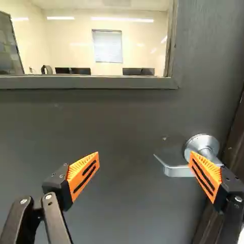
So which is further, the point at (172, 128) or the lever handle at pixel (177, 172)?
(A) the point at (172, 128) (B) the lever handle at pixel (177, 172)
A

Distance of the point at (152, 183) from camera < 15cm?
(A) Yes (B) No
B

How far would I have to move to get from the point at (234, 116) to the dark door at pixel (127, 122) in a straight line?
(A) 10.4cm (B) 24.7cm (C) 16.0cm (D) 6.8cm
B

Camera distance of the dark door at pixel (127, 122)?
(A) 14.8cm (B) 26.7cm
B

